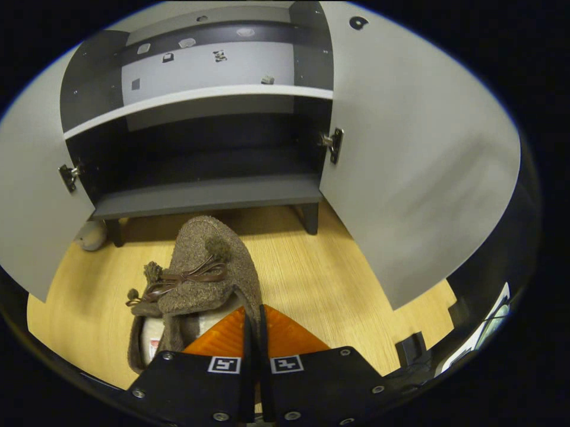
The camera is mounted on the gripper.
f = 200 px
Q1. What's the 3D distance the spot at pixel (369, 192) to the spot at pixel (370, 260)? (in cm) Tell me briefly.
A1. approx 9.8 cm

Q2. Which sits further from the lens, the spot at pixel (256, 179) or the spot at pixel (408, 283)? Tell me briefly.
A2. Probably the spot at pixel (256, 179).

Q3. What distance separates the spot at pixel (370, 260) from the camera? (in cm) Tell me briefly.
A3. 22.9 cm, roughly.

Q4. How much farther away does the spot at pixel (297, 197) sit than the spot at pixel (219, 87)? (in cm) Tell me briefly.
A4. Around 12.7 cm, I think.

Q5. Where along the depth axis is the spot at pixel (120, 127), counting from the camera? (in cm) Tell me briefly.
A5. About 35.4 cm.

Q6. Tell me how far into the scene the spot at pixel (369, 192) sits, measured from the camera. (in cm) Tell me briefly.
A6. I'd say 22.9 cm.

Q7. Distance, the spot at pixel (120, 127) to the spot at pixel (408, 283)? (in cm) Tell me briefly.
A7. Close to 74.7 cm.

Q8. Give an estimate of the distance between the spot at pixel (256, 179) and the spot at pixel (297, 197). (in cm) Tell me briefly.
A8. Looks like 10.1 cm.

